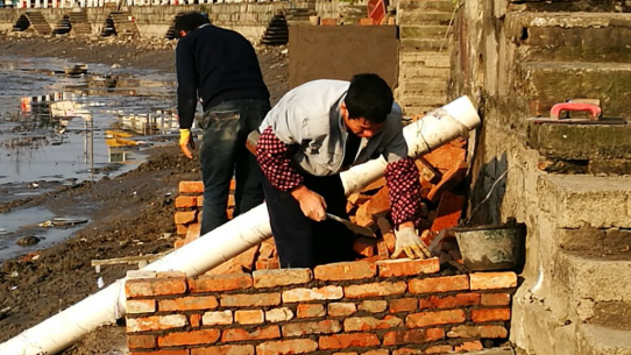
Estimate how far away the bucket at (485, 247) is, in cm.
453.5
